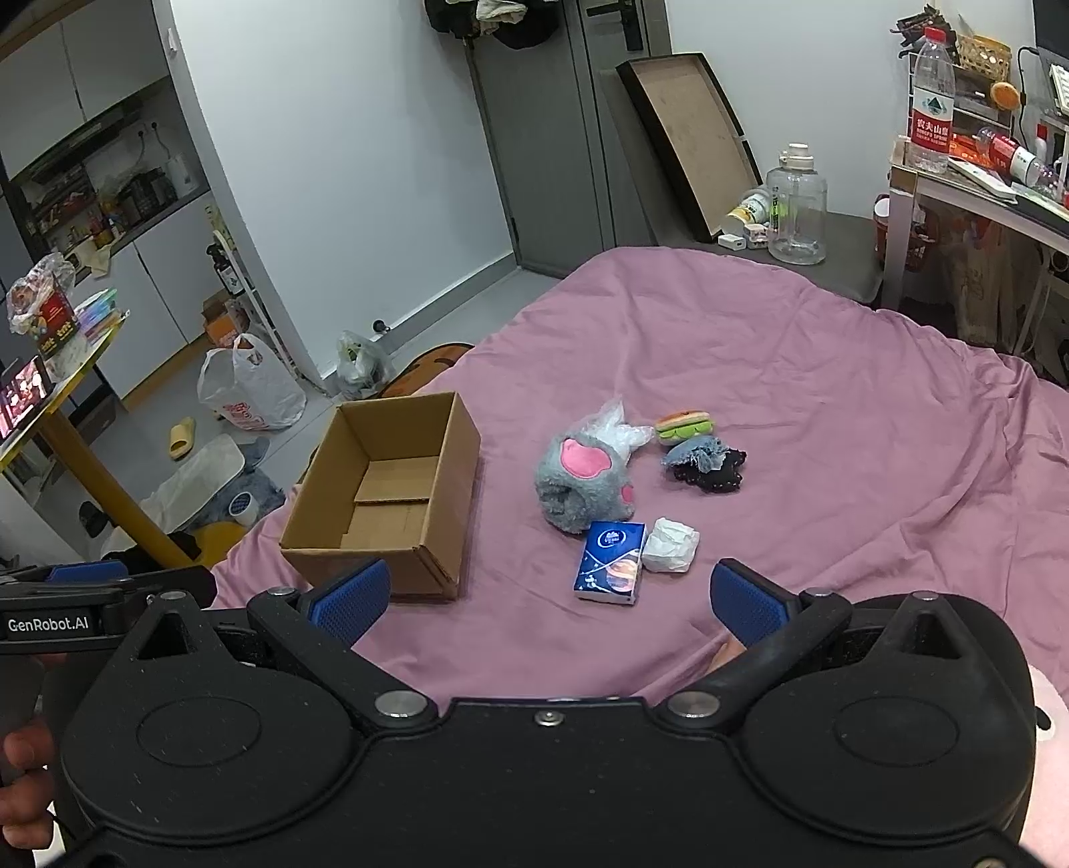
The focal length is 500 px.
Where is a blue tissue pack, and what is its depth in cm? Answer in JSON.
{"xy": [612, 561], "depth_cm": 40.6}
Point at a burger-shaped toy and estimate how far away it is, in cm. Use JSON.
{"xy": [684, 424], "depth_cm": 48.0}
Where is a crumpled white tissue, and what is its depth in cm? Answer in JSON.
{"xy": [671, 545], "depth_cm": 39.6}
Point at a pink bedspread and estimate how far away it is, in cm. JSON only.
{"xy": [834, 400], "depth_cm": 49.6}
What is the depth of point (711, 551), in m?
0.409
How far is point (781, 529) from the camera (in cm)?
40.3
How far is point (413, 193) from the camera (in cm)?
141.3
